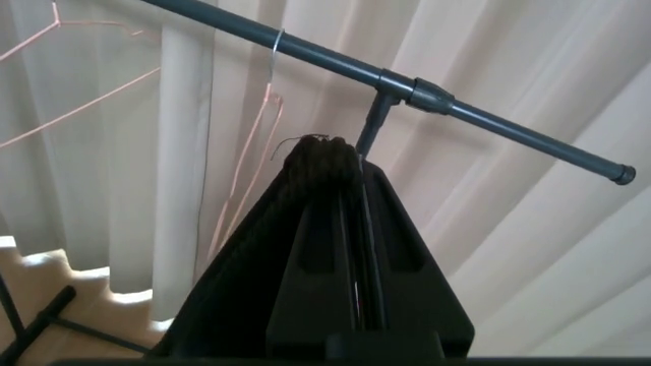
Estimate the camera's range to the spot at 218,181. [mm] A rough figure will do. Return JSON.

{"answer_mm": 907}

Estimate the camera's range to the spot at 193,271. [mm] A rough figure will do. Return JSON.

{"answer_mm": 1108}

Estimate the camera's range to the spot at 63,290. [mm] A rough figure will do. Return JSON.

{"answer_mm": 1213}

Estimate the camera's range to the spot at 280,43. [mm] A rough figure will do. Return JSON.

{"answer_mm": 365}

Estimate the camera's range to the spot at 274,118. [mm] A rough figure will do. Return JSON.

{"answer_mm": 720}

